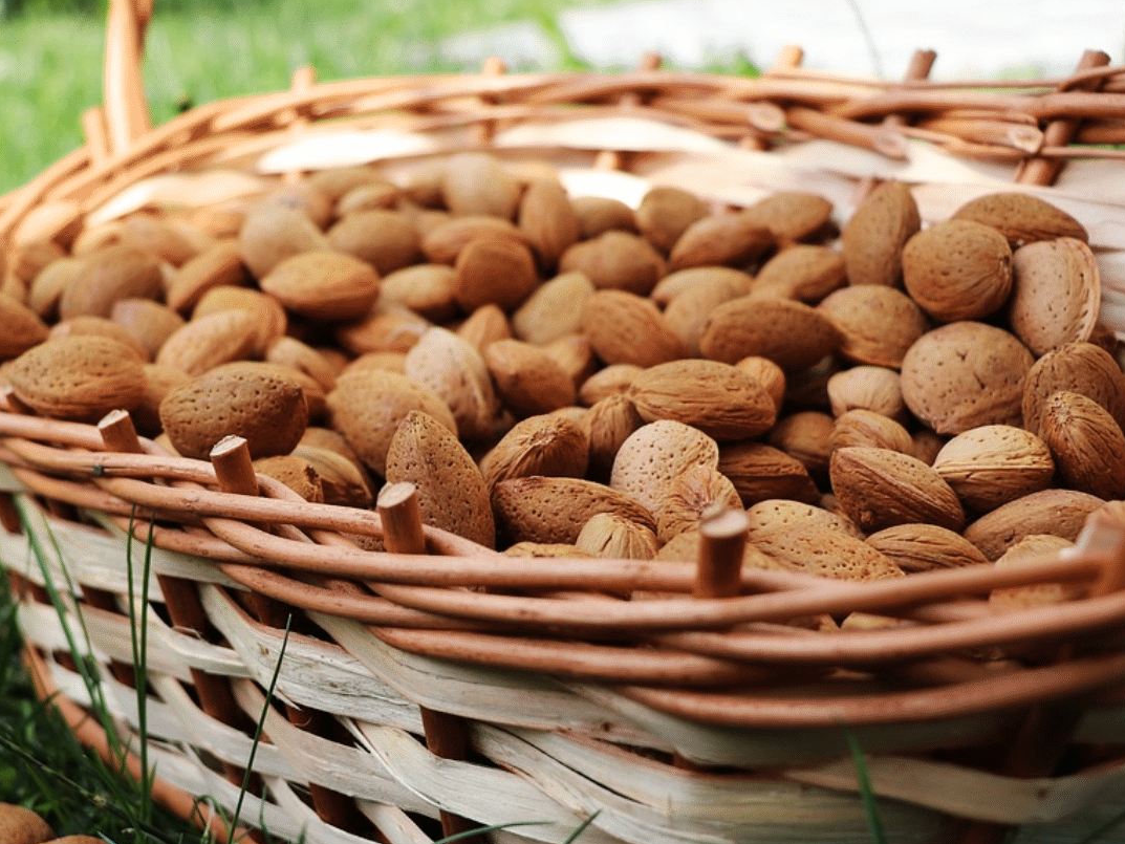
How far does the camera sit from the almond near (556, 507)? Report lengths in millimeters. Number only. 372
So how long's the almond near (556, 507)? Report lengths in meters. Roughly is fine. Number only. 0.03
